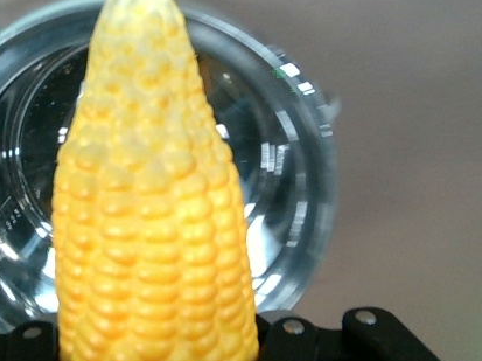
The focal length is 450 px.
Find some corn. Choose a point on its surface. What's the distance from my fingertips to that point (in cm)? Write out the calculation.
Where the fingertips would meet: pixel (174, 283), depth ≈ 16.4 cm
Corn: pixel (156, 294), depth ≈ 9.2 cm
Ahead = object depth - fingertip depth = 9.2 - 16.4 = -7.2 cm
Right of the fingertips ≈ 0.1 cm
Down from the fingertips ≈ -2.4 cm
Distance = √(ahead² + right² + down²) = √((-7.2)² + 0.1² + (-2.4)²) = 7.6 cm
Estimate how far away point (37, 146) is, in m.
0.33
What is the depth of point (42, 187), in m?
0.34
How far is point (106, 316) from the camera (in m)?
0.09
